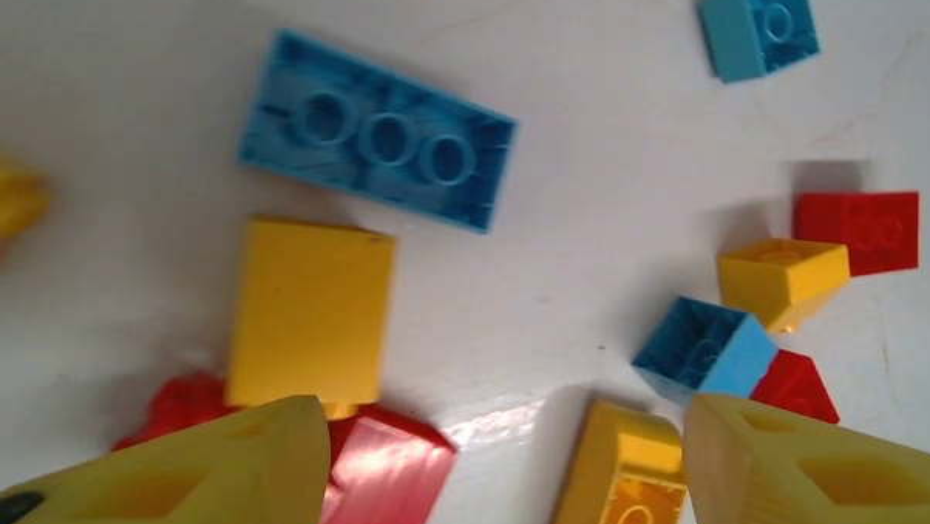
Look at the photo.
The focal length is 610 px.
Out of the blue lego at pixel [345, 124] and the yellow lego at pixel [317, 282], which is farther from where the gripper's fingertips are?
blue lego
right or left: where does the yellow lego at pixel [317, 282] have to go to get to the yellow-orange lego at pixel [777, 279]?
right
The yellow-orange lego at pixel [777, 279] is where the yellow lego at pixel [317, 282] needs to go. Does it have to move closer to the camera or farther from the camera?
farther
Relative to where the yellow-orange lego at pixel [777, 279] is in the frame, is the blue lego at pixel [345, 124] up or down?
up
